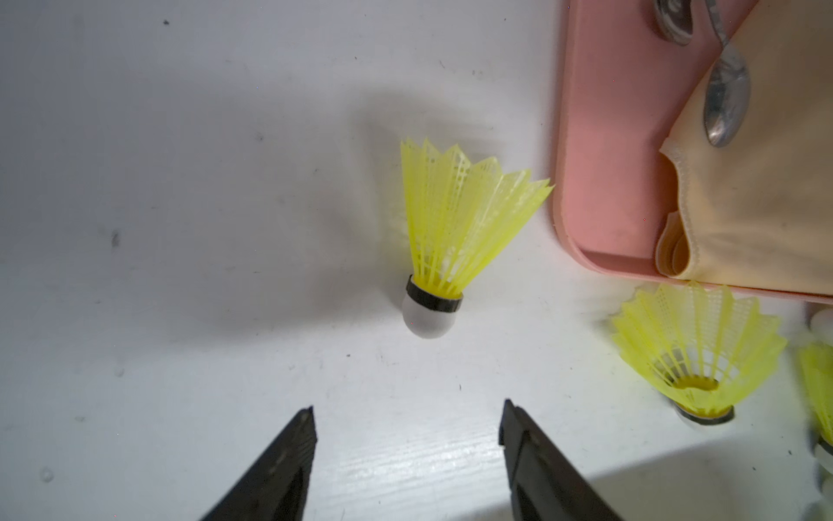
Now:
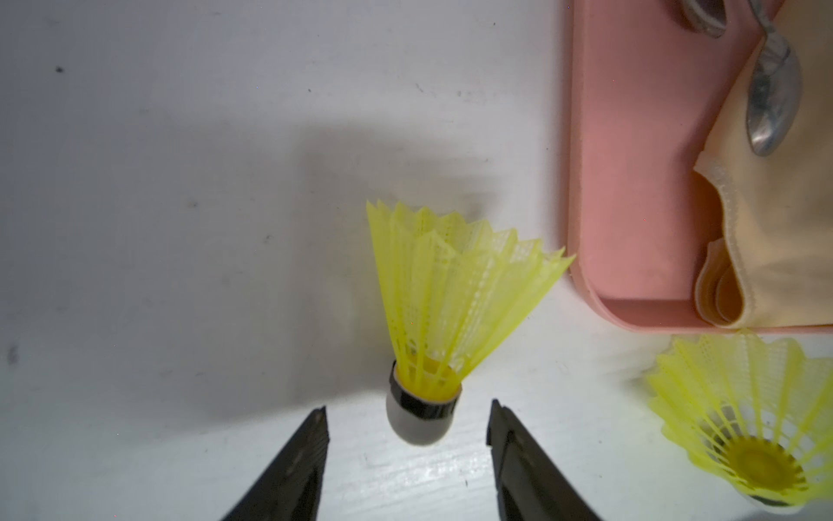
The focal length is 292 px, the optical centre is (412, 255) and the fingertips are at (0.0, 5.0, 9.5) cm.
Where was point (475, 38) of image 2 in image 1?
[489, 31]
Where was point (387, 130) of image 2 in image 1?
[414, 95]
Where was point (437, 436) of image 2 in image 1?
[443, 329]
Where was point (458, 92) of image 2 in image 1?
[473, 71]
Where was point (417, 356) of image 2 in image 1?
[432, 258]
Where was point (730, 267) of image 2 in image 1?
[682, 229]
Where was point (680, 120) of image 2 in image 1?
[651, 112]
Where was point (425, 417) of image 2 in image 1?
[436, 310]
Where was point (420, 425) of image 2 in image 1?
[431, 317]
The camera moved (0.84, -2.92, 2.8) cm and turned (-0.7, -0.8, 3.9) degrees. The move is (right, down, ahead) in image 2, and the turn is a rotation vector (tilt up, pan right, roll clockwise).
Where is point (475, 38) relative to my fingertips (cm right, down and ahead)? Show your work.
Same point in image 1: (489, 31)
Lens distortion: small, but non-square pixels can throw off triangulation
Estimated depth ≈ 12.1 cm
Right of the camera ≈ 2.6 cm
Down from the camera ≈ -8.4 cm
From the fingertips = (right, down, depth) − fingertips = (2.6, -8.4, 12.1) − (0.0, 5.0, 9.5) = (2.6, -13.4, 2.6) cm
Would closing now pinch that exact spot? no
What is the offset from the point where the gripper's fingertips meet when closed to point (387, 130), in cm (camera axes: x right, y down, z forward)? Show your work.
Same point in image 1: (414, 95)
Lens distortion: small, but non-square pixels can throw off triangulation
Estimated depth ≈ 11.5 cm
Right of the camera ≈ -1.0 cm
Down from the camera ≈ -4.6 cm
From the fingertips = (right, down, depth) − fingertips = (-1.0, -4.6, 11.5) − (0.0, 5.0, 9.5) = (-1.0, -9.6, 2.0) cm
Would closing now pinch that exact spot? no
